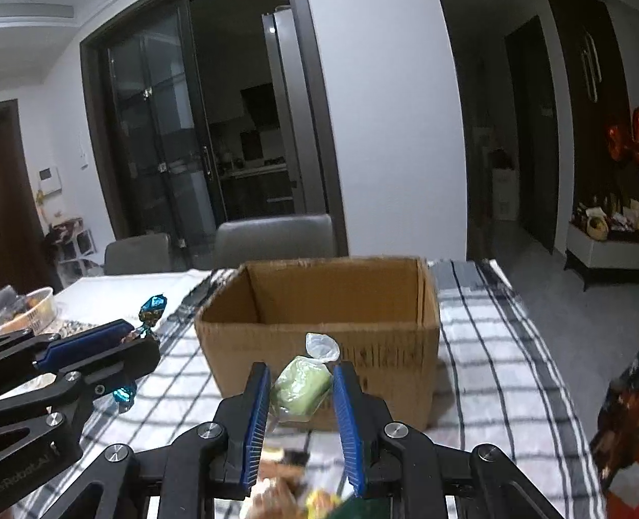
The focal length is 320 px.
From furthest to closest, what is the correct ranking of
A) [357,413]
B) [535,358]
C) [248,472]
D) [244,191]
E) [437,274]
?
1. [244,191]
2. [437,274]
3. [535,358]
4. [357,413]
5. [248,472]

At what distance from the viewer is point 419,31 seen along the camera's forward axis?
1.071 m

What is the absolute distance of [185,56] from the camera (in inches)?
54.62

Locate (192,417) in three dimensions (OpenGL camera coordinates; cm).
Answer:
(-16.7, -20.7, -35.4)

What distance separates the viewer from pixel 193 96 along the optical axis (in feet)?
4.848

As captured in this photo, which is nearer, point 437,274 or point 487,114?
point 437,274

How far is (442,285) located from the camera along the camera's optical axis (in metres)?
0.598

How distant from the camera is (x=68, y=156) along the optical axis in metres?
1.664

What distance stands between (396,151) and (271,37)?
0.978m

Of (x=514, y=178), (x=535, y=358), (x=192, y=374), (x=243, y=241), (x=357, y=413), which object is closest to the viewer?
(x=357, y=413)

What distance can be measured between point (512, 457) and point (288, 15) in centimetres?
183.7

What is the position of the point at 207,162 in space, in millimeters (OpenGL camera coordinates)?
(-616, 552, -1630)

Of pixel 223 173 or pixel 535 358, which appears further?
pixel 223 173

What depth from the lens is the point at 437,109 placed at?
1.208 meters

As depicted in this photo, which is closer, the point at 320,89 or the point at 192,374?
the point at 192,374

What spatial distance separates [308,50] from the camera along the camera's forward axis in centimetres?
121.5

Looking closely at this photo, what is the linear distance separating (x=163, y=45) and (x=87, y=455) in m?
2.004

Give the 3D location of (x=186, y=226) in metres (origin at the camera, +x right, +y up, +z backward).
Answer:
(-0.828, 0.221, -1.849)

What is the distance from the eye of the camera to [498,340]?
0.413 metres

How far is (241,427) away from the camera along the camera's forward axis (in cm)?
7.8

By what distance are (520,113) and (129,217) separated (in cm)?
369.7

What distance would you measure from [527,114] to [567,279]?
168.4 cm

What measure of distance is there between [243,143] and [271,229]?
332.5cm
